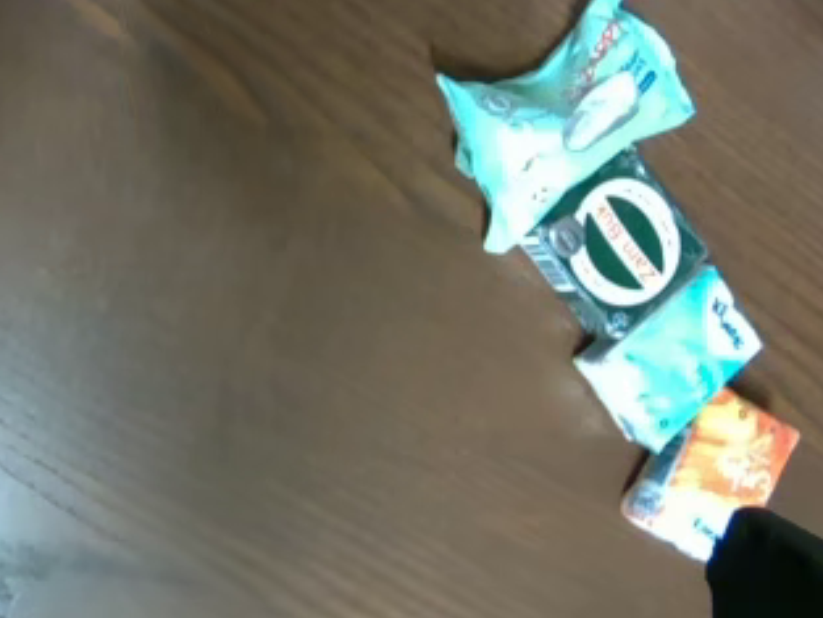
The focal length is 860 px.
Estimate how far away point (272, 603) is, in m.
0.36
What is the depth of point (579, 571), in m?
0.40
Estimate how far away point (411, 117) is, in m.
0.38
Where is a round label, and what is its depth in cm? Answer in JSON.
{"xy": [629, 256], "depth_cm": 37.6}
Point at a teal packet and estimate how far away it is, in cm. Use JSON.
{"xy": [545, 122], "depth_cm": 35.5}
